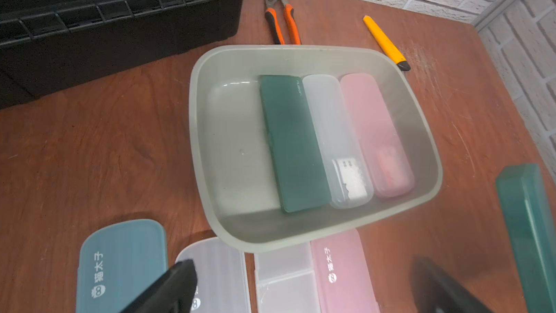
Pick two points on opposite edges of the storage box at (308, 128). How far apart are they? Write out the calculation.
Real size ≈ 26.0 cm
Edge pixels: (290, 45), (332, 233)
Apparent size = √((332 − 290)² + (233 − 45)²) = 193 px
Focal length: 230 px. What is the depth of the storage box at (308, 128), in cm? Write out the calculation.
Distance from the camera = focal length × real size ÷ apparent size = 230 × 26.0 ÷ 193 = 31.0 cm
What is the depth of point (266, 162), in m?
0.338
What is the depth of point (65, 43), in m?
0.241
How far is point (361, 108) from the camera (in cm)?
40.7
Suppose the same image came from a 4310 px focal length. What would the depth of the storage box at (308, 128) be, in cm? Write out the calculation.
Distance from the camera = focal length × real size ÷ apparent size = 4310 × 26.0 ÷ 193 = 580.6 cm
